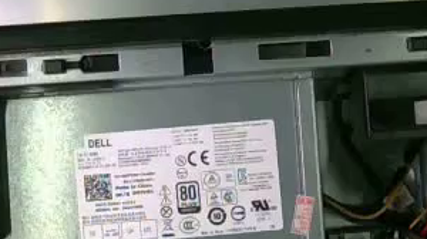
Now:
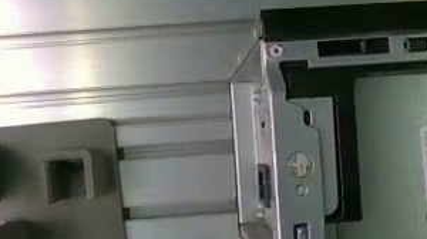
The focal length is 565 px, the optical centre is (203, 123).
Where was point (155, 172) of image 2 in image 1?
out of view
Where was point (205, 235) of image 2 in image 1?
out of view
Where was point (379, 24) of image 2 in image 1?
[17, 46]
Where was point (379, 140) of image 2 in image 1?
[30, 162]
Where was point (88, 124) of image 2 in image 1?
out of view
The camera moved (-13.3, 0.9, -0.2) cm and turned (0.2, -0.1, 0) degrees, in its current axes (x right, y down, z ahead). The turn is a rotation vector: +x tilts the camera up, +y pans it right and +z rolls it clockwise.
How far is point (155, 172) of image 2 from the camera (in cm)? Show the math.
Same point in image 1: out of view, so can't triangulate
Depth by eye ≈ 37.2 cm
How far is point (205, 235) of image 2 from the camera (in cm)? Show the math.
Same point in image 1: out of view, so can't triangulate
Depth by eye ≈ 37.1 cm
